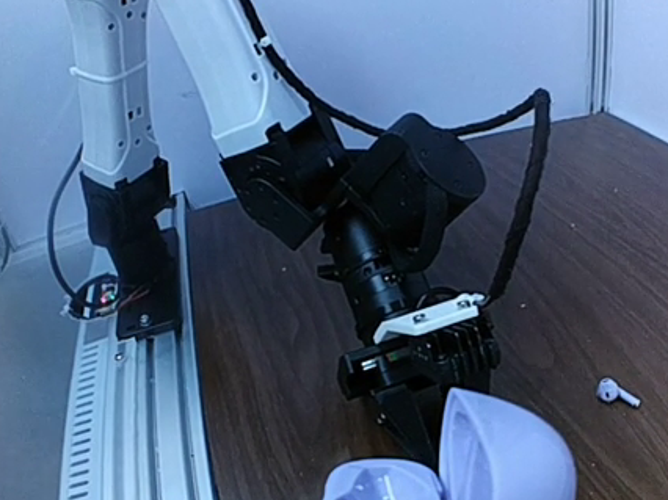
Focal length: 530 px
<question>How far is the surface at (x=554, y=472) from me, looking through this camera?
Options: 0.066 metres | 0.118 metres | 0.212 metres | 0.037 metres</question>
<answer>0.066 metres</answer>
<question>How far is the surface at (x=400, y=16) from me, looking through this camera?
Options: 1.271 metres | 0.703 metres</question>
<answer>0.703 metres</answer>
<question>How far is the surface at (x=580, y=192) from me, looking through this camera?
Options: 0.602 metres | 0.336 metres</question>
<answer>0.602 metres</answer>
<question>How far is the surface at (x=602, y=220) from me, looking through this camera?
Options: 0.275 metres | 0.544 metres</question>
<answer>0.544 metres</answer>
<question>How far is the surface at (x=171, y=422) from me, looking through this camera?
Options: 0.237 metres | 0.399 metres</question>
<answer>0.399 metres</answer>
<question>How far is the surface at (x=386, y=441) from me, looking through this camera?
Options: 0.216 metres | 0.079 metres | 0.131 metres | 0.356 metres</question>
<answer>0.356 metres</answer>
